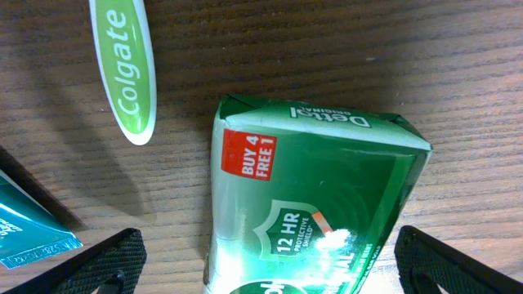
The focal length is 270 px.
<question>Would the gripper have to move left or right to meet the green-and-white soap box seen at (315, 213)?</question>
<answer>right</answer>
